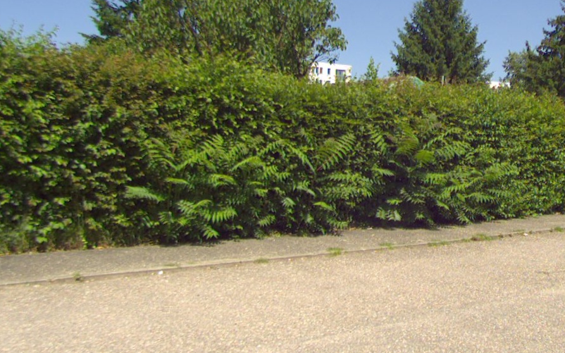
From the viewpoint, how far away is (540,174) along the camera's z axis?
499 inches

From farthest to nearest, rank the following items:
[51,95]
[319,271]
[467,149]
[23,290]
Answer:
[467,149] > [51,95] > [319,271] > [23,290]

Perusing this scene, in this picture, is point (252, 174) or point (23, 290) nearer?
point (23, 290)

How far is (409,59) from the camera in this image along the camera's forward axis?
4114 cm

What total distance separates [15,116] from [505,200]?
8.33 m

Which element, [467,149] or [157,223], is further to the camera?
[467,149]

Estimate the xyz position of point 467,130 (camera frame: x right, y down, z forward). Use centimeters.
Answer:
(340, -82, 1118)

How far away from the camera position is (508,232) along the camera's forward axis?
982cm

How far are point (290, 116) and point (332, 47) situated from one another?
8.24 ft

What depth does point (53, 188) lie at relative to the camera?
794cm

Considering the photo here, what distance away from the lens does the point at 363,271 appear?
6954mm

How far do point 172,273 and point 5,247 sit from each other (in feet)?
6.77

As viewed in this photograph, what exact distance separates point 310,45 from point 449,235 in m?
4.18

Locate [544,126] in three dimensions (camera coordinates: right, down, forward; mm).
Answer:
(5520, -1009, 12580)

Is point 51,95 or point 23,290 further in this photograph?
point 51,95

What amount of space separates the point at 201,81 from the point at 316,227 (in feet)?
8.50

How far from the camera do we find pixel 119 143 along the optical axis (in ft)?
26.7

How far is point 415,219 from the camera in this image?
34.5 ft

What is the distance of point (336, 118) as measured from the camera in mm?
9881

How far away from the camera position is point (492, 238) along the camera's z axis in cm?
939

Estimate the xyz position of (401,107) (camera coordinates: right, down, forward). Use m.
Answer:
(2.04, -1.13, 10.56)

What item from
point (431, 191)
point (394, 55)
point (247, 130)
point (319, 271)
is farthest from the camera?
point (394, 55)

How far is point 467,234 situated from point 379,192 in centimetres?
162
